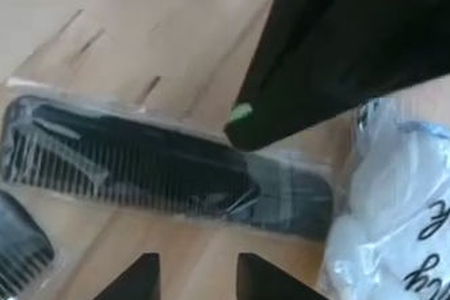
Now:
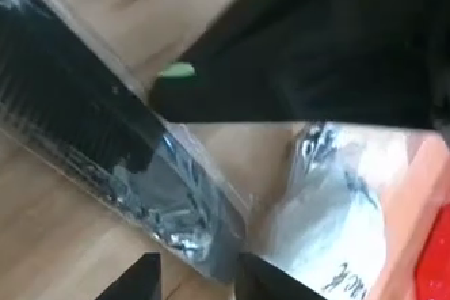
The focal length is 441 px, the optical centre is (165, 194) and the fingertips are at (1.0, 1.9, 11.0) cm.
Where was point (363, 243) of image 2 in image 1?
out of view
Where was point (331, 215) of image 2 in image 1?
[394, 160]
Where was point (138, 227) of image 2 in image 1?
[230, 226]
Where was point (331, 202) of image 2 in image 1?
[390, 149]
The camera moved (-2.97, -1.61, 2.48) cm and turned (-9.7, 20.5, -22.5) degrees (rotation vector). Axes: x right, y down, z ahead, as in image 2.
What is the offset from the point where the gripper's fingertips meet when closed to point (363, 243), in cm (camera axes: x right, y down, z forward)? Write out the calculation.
Match in image 1: out of view, so can't triangulate
Estimated depth ~ 16.4 cm
Right of the camera = (x - centre x) * depth / focal length = (363 - 165) * 16.4 / 441 = 7.4 cm
Down from the camera = (y - centre y) * depth / focal length = (243 - 194) * 16.4 / 441 = 1.8 cm
Offset = (right, down, depth) - fingertips = (7.4, 1.8, 16.4) - (1.0, 1.9, 11.0) = (6.4, -0.1, 5.4) cm
Is that point where the fingertips would close? no
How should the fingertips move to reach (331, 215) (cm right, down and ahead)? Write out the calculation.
Match in image 1: (394, 160)
Lens distortion: small
Without the rotation = (394, 160) rotated by (9.7, -20.5, 22.5) degrees = (233, 146)
Disparity in x = 233 - 331 = -98 px
Pixels from centre = 233 - 165 = 68 px
Depth = (focal length * move right - pixels from centre * move ahead) / disparity = (441 * (-2.97) - 68 * 2.48) / (-98) = (-1309.77 - 168.64) / (-98) = -1478.41 / (-98) = 15.1 cm
Right of the camera = (x - centre x) * depth / focal length = (331 - 165) * 15.1 / 441 = 5.7 cm
Down from the camera = (y - centre y) * depth / focal length = (215 - 194) * 15.1 / 441 = 0.7 cm
Offset = (right, down, depth) - fingertips = (5.7, 0.7, 15.1) - (1.0, 1.9, 11.0) = (4.7, -1.2, 4.1) cm
Is that point where the fingertips would close? no
